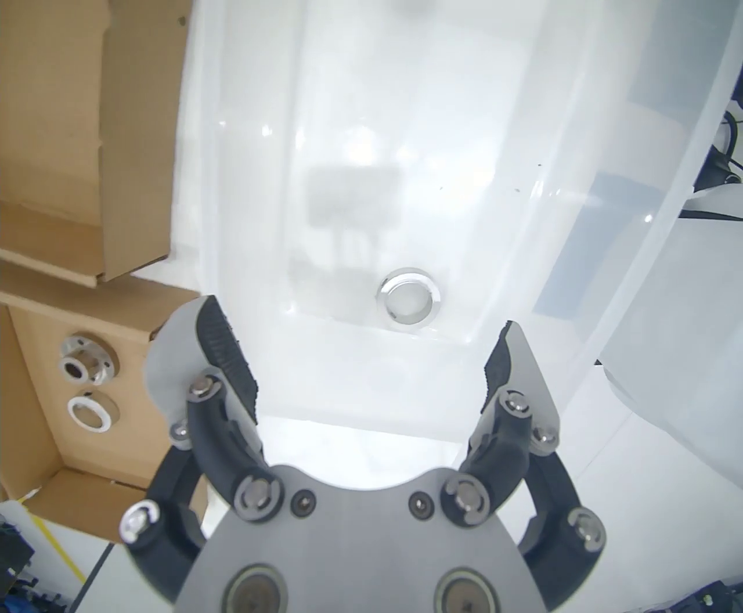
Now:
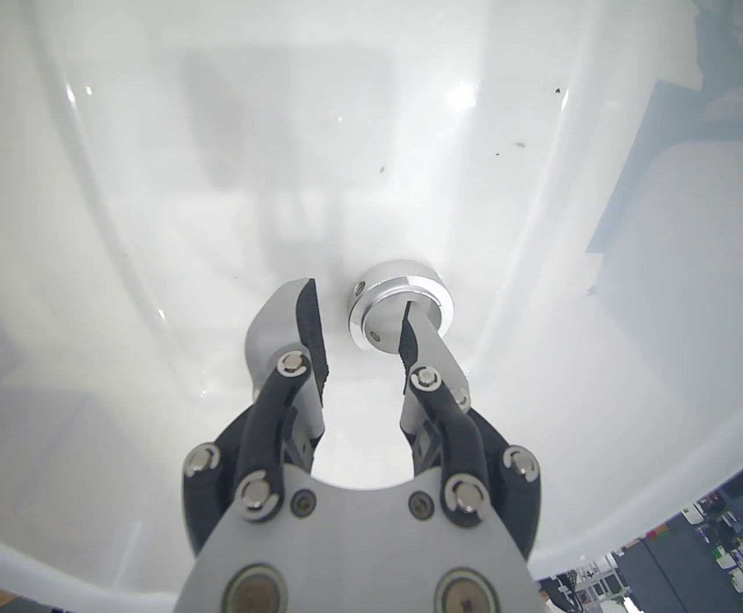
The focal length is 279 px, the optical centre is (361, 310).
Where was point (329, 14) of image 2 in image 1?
[433, 110]
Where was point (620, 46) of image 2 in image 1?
[578, 146]
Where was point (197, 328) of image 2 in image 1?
[304, 260]
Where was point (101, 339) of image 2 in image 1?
[239, 255]
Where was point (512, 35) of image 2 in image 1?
[519, 134]
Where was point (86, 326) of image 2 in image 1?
[234, 243]
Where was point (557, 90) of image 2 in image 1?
[539, 164]
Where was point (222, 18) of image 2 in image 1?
[385, 100]
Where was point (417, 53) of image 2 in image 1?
[470, 135]
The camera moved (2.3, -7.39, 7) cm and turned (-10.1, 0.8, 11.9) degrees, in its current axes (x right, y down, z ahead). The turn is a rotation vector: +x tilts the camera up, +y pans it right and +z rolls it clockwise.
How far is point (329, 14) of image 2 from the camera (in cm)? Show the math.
Same point in image 1: (433, 110)
Lens distortion: too large to triangulate
Estimated depth ≈ 7.6 cm
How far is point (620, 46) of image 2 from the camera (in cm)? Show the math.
Same point in image 1: (578, 146)
Lens distortion: too large to triangulate
Estimated depth ≈ 8.4 cm
